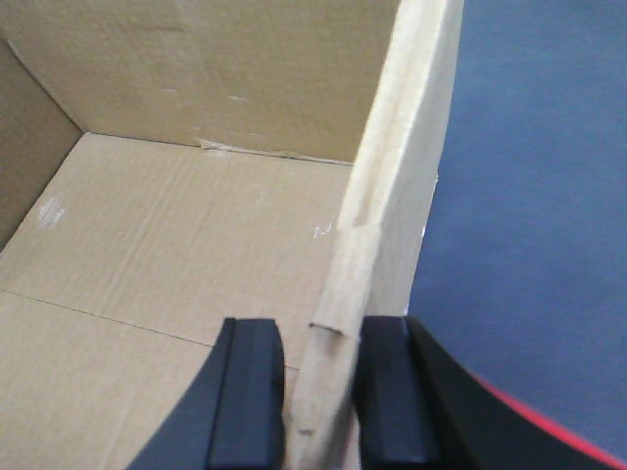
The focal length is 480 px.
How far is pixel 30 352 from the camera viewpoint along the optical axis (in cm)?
31.7

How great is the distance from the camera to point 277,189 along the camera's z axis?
348mm

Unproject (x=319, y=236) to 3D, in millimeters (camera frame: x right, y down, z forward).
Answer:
(5, 11, 326)

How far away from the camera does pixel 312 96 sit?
295 mm

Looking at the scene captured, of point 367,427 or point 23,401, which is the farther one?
point 23,401

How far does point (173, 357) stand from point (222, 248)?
0.077 metres

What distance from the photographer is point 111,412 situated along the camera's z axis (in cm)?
28.5

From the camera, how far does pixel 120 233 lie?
1.170ft

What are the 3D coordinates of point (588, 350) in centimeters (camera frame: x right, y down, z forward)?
(25.3, 11.9, 44.9)

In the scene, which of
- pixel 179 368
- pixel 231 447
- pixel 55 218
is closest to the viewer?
pixel 231 447

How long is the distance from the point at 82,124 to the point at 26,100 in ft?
0.147

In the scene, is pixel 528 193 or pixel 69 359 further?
pixel 528 193

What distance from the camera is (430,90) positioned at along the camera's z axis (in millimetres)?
117

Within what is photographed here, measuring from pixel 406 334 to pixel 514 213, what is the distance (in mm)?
486

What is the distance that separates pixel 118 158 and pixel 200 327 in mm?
170

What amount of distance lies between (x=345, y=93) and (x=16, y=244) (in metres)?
0.274

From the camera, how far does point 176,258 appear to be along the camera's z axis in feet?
1.091

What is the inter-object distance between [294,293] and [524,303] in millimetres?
286

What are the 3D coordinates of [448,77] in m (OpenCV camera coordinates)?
(0.046, -0.048, 0.165)

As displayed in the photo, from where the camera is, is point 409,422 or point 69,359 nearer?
point 409,422

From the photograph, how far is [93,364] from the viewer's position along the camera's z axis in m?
0.303

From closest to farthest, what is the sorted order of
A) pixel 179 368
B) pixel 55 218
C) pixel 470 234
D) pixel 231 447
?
pixel 231 447 < pixel 179 368 < pixel 55 218 < pixel 470 234

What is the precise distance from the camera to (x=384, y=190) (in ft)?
0.335
